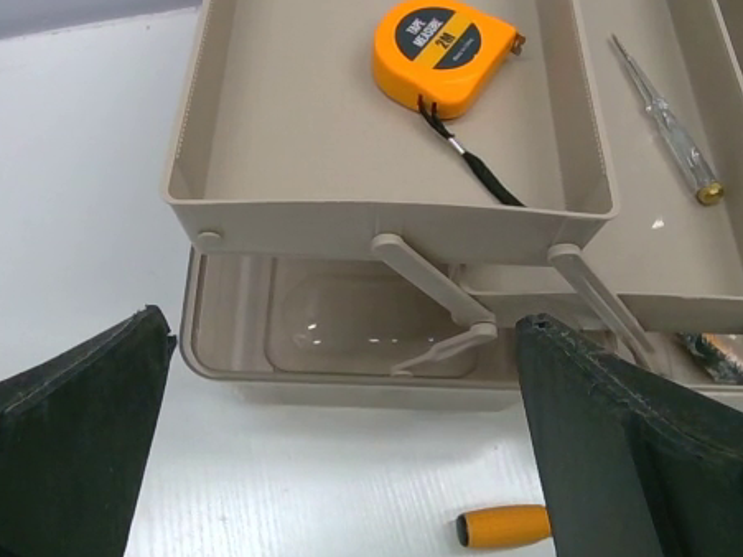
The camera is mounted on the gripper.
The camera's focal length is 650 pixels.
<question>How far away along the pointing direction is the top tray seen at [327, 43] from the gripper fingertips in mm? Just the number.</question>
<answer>204</answer>
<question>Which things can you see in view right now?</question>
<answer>I can see a toolbox with fold-out trays, a tape measure with a wrist strap, a slim clear-handled screwdriver, a handle lying on the surface, and my gripper fingers.</answer>
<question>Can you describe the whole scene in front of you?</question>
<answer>I'm looking down at an open beige toolbox with fold-out trays on a white surface. The trays hold a tape measure and a slim screwdriver with a clear handle, and an orange handle lies on the surface in front of the box. My two dark gripper fingers show at the lower left and right.</answer>
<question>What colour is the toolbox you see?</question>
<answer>The toolbox is beige.</answer>
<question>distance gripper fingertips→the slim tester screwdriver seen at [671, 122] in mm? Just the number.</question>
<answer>317</answer>
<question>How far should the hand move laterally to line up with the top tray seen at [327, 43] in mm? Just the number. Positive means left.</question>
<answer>13</answer>
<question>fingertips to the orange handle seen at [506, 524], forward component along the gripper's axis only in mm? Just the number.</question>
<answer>38</answer>
